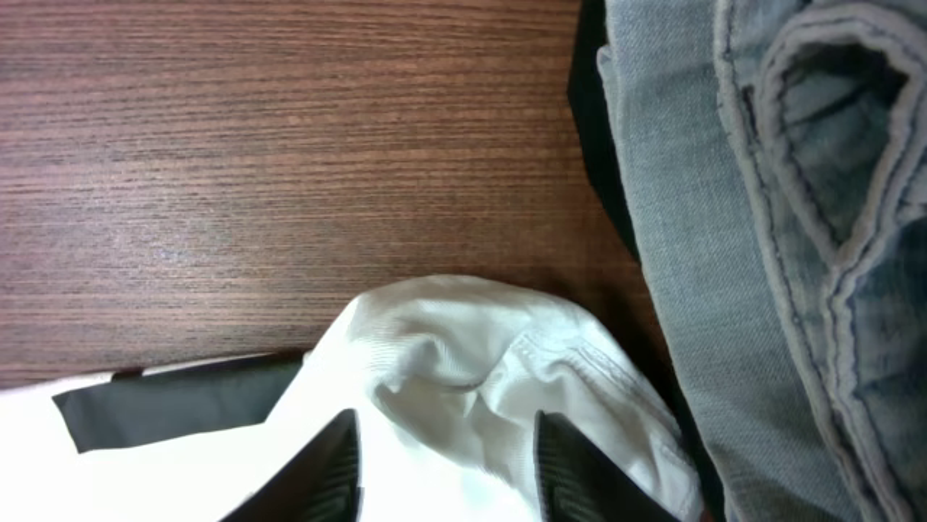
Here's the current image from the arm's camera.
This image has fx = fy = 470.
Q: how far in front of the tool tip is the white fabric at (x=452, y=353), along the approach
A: Depth-wise, along the approach, the white fabric at (x=452, y=353) lies in front of the fingers by 3.2 centimetres.
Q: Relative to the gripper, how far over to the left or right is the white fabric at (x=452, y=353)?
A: The lateral shift required before the jaws line up with the white fabric at (x=452, y=353) is 0.2 centimetres left.
